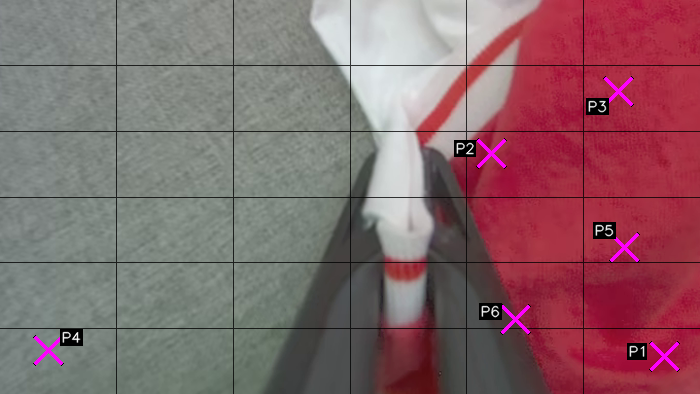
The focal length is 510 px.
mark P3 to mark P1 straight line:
5.2 cm
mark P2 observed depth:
8.5 cm
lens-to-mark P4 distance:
10.6 cm
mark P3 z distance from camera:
7.3 cm
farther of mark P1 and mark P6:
mark P1
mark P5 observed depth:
8.1 cm
